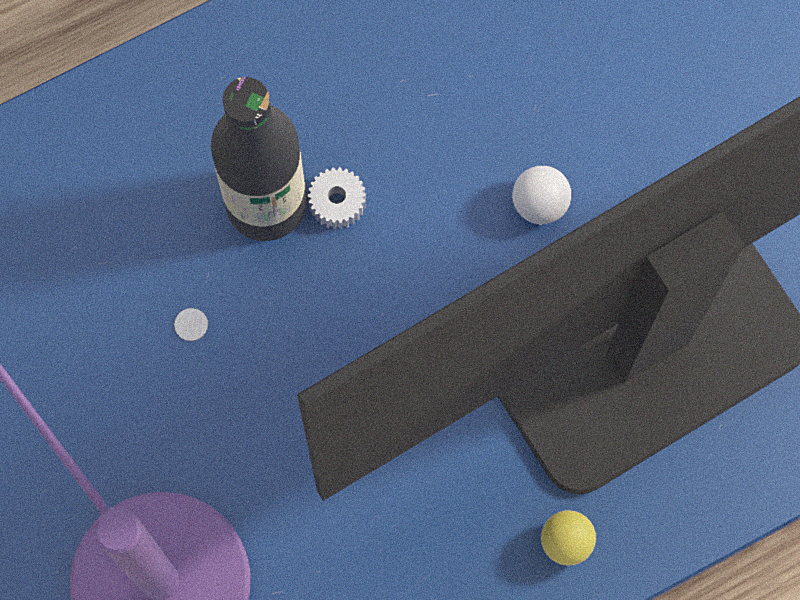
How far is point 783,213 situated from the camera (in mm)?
1515

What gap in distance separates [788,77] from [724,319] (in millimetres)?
198

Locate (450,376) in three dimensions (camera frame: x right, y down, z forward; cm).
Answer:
(3.1, 4.6, 135.9)

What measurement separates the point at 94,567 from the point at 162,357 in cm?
16.1

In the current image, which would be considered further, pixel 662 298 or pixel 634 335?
pixel 634 335

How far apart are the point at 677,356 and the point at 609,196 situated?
132 mm

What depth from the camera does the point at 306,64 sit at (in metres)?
1.685

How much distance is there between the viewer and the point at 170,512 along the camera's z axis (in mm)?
1588

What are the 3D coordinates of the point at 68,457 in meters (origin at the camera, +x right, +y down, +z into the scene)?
(-0.213, 0.101, 1.437)

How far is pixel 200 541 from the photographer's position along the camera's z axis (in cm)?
158.3

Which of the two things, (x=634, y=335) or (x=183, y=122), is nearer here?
(x=634, y=335)

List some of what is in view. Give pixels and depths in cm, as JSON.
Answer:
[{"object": "gear", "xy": [331, 187], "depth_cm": 164.3}]

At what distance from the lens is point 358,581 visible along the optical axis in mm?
1591

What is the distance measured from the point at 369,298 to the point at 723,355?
0.261 meters

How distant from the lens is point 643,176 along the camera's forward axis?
5.460ft

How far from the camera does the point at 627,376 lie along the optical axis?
159.5 cm

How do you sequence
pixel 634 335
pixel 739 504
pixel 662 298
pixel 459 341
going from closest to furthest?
1. pixel 459 341
2. pixel 662 298
3. pixel 634 335
4. pixel 739 504

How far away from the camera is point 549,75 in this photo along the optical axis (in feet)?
5.523
